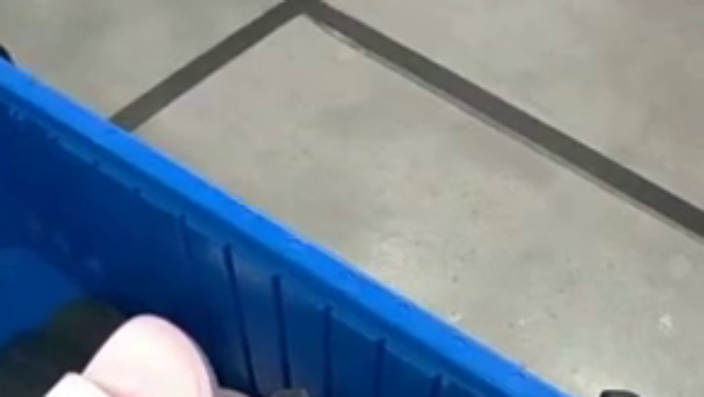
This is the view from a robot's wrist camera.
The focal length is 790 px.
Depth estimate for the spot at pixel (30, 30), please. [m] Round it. 2.2 m
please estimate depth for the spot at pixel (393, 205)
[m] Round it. 1.8 m
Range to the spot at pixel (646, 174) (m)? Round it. 1.8 m
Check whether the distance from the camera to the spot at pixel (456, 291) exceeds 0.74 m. Yes
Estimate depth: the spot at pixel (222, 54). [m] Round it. 2.1 m
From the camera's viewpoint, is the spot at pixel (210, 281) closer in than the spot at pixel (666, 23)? Yes
